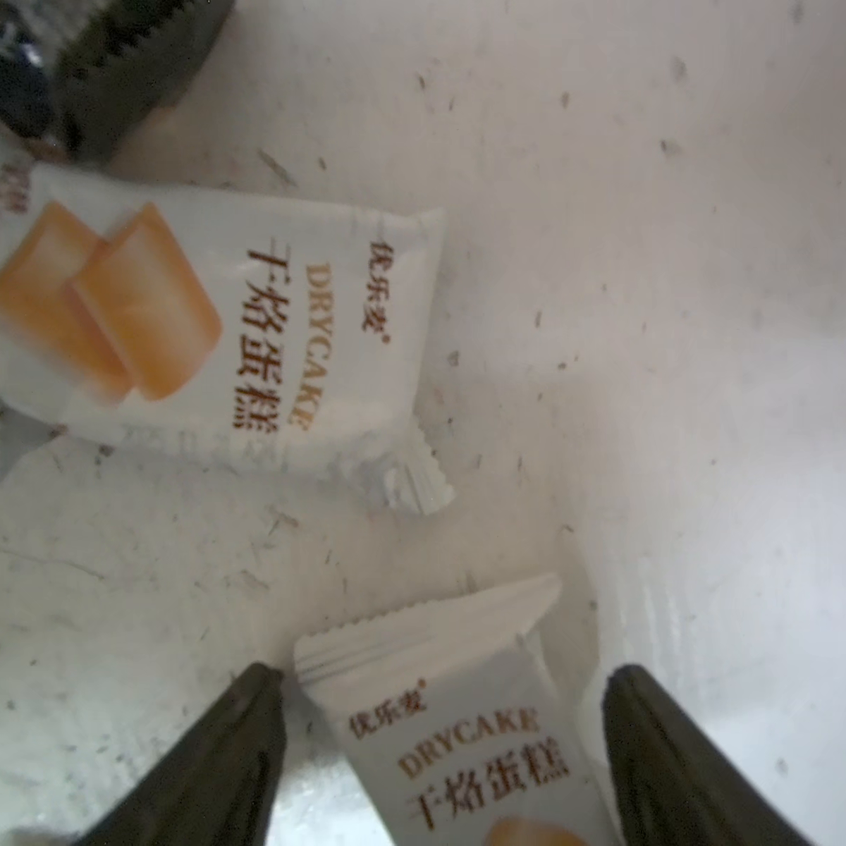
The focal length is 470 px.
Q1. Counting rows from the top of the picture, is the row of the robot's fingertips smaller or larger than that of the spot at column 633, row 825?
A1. Smaller.

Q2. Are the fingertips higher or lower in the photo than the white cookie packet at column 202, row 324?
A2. Lower.

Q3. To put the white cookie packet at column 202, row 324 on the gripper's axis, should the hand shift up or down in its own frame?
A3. Up.

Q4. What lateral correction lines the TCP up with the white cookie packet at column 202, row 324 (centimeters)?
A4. 4.1 centimeters left.

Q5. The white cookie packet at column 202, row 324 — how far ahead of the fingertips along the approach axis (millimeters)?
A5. 15 millimeters.

